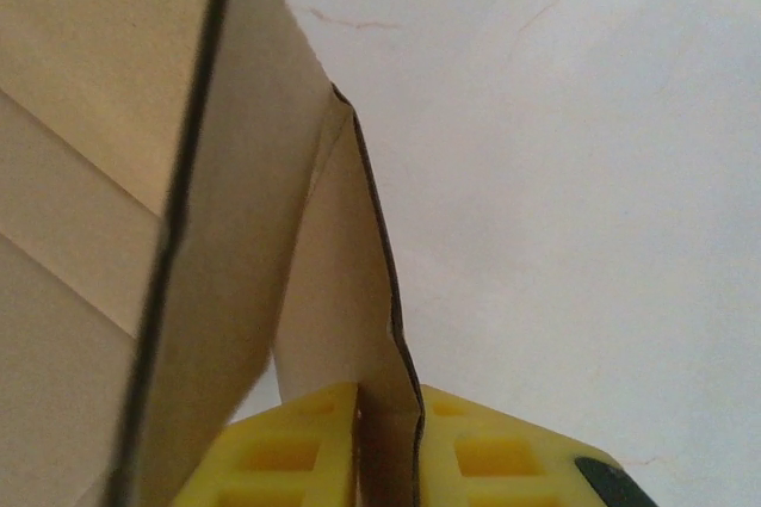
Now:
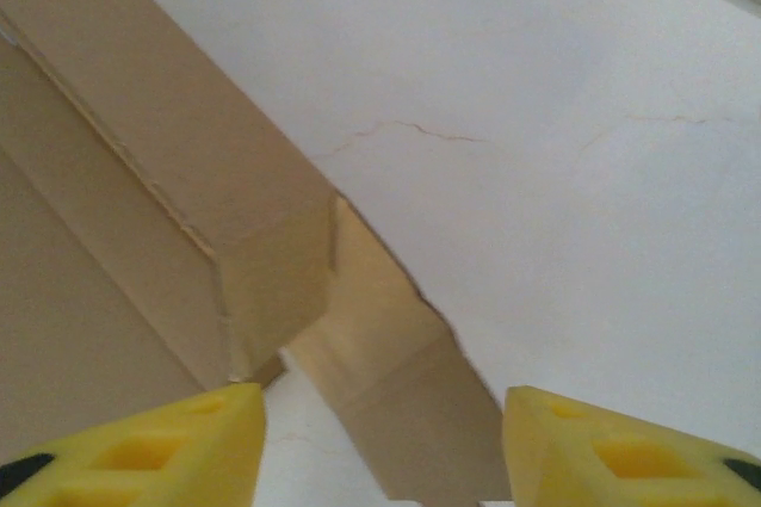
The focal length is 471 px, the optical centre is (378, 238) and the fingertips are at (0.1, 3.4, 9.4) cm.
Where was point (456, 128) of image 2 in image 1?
[367, 11]
